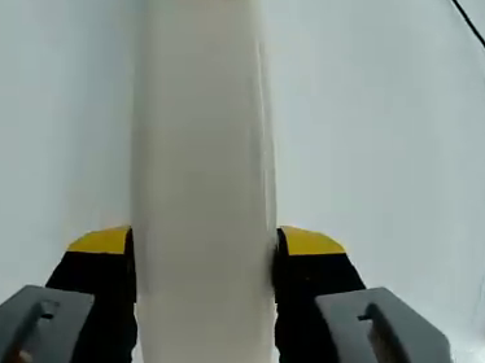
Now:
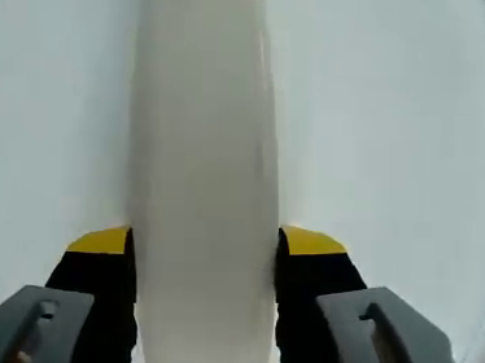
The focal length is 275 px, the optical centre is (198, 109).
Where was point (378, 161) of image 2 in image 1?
[348, 158]
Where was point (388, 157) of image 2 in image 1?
[357, 153]
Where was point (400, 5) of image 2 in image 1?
[355, 13]
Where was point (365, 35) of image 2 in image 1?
[324, 48]
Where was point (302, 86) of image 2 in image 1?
[272, 104]
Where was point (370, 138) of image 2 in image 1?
[338, 139]
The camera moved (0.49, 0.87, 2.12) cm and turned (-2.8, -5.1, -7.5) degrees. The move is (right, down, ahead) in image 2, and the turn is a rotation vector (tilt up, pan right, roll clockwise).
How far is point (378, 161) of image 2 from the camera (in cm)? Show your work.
Same point in image 1: (348, 158)
Lens distortion: too large to triangulate
Depth ≈ 13.8 cm
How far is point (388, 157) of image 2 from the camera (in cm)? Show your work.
Same point in image 1: (357, 153)
Lens distortion: too large to triangulate
Depth ≈ 13.8 cm
